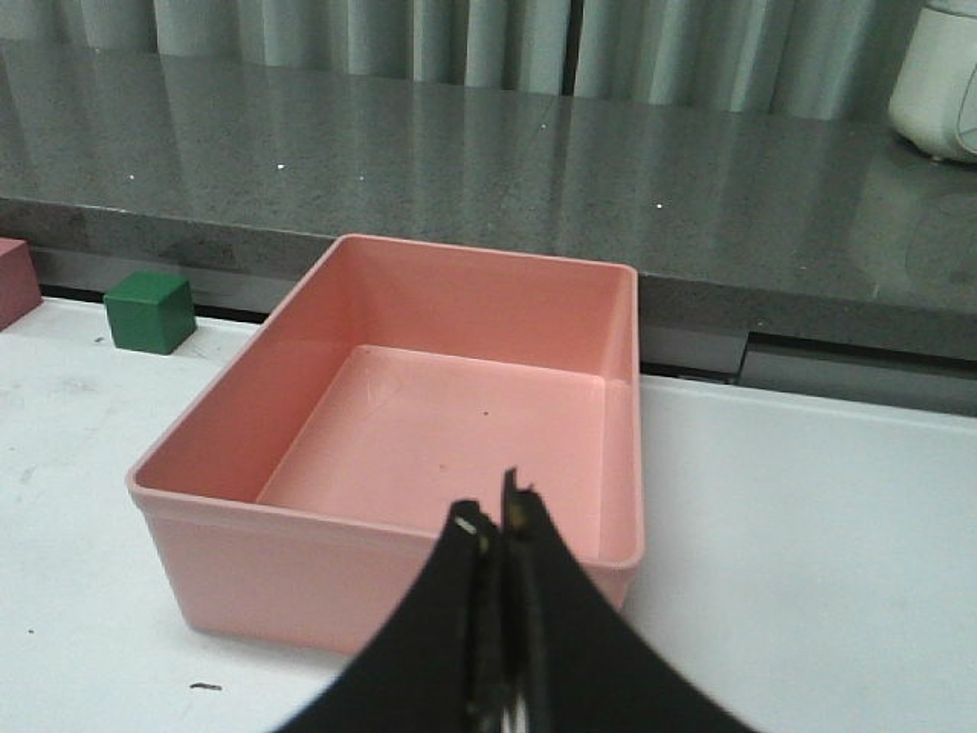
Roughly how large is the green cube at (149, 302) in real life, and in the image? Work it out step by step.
Physical span ≈ 6.8 cm
Edge pixels: (149, 272), (149, 351)
Apparent span = 351 - 272 = 79 px
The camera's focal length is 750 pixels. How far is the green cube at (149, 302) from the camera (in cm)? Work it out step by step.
Distance from the camera = focal length · physical span / apparent span = 750 · 6.8 / 79 = 64.6 cm
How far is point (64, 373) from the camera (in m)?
0.598
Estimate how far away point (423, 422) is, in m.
0.558
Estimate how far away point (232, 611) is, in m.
0.383
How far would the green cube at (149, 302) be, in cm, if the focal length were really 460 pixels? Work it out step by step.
Distance from the camera = focal length · physical span / apparent span = 460 · 6.8 / 79 = 39.6 cm
